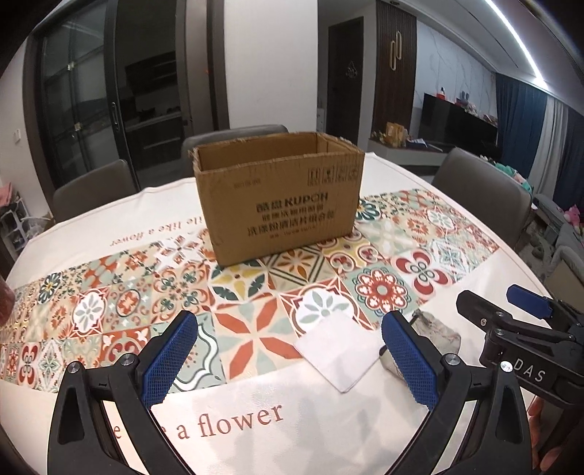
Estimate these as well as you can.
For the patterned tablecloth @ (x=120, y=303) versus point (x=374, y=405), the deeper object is the patterned tablecloth @ (x=120, y=303).
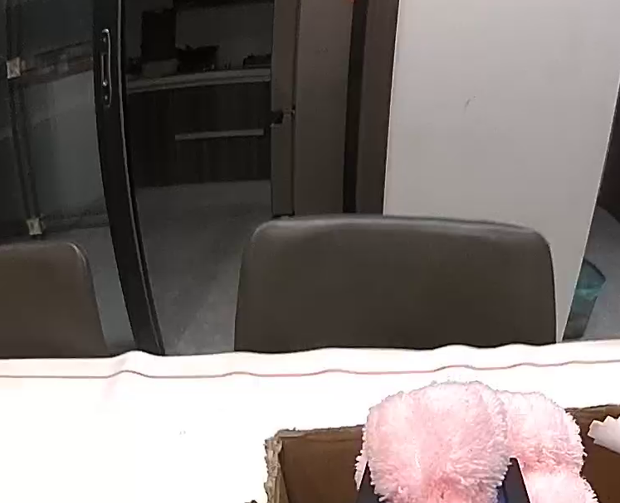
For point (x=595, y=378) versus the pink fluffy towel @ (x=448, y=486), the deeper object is point (x=595, y=378).
